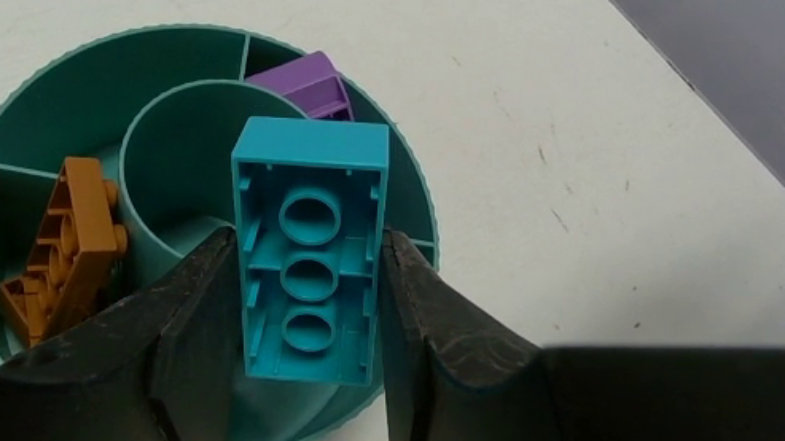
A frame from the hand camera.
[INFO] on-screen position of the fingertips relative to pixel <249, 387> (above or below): above
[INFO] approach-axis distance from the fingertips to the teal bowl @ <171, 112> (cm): 5.1
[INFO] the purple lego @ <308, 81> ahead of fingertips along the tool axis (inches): 3.3
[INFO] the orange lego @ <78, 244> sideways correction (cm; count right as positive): -6.0
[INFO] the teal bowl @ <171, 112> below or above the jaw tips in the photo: above
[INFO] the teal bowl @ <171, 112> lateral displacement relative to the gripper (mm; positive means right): -44
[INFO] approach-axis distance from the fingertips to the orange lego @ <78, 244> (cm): 0.6
